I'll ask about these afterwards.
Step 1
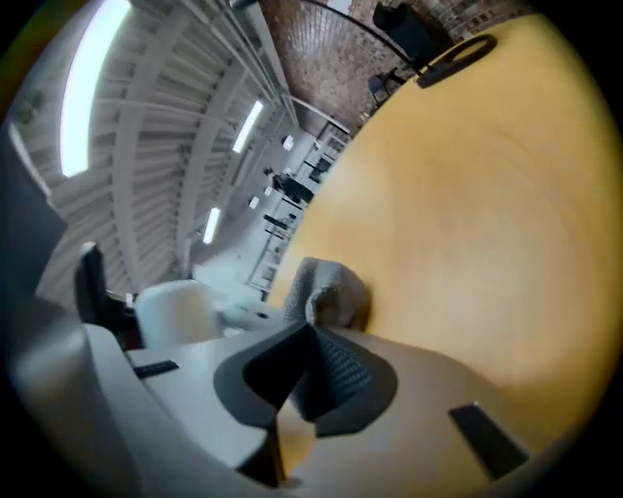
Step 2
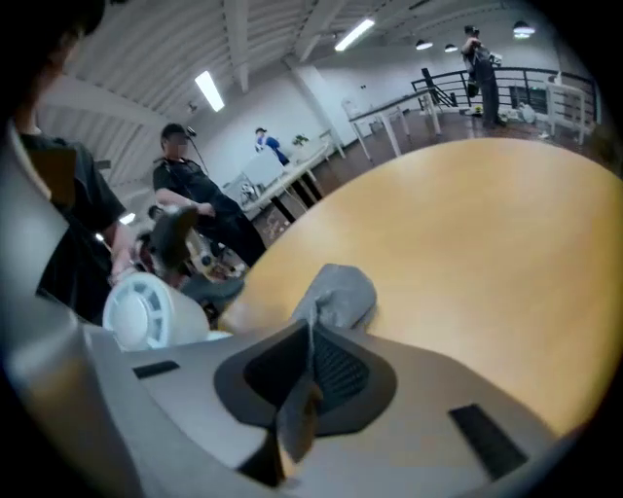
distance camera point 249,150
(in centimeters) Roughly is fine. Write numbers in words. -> three hundred sixteen centimetres
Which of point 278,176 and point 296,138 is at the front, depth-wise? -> point 278,176
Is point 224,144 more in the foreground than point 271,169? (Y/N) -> N
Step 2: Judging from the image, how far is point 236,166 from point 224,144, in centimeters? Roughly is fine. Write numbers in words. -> sixty-six centimetres
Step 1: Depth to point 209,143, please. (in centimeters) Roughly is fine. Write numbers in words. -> two hundred one centimetres
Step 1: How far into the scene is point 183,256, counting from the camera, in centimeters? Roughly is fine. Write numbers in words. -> three hundred forty-three centimetres
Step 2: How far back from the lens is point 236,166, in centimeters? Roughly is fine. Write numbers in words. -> three hundred twenty-six centimetres
